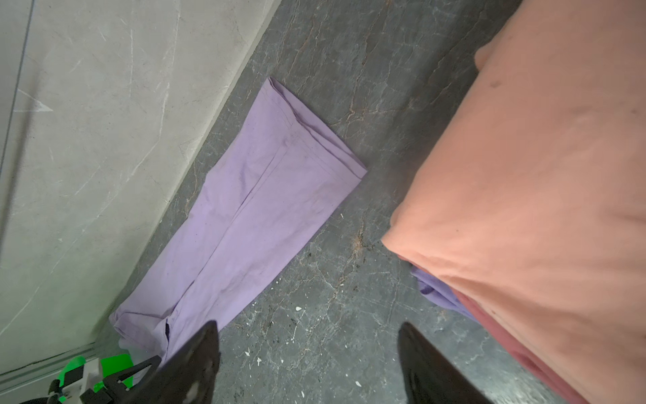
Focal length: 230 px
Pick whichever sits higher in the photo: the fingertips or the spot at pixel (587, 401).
The fingertips.

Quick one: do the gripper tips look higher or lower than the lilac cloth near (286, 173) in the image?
Lower.

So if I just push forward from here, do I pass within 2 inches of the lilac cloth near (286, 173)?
Yes.

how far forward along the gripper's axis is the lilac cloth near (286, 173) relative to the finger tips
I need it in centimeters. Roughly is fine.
Approximately 25 centimeters.

